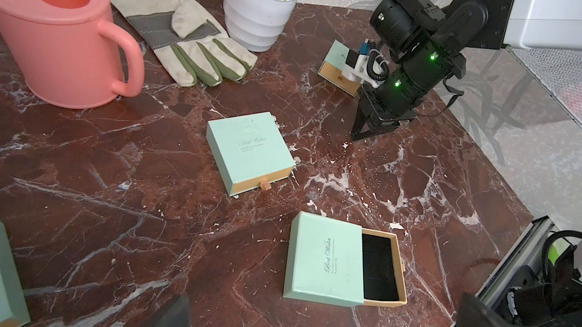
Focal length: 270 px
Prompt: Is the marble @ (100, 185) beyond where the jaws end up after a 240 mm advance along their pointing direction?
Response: No

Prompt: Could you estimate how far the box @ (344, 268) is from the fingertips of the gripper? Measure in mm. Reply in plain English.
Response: The box @ (344, 268) is located 249 mm from the end effector's fingertips.

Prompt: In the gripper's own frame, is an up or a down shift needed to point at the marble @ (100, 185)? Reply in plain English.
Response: To aim directly at the marble @ (100, 185), the end effector must shift, in its own frame, down.

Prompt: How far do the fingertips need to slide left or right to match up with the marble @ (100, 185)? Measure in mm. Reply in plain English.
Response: The left/right displacement of the marble @ (100, 185) relative to the tool tip is 247 mm to the left.

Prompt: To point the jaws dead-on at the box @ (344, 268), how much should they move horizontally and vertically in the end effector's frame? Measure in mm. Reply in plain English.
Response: To line the gripper up with the box @ (344, 268) in its own frame, it should move 27 mm to the right and 176 mm down.

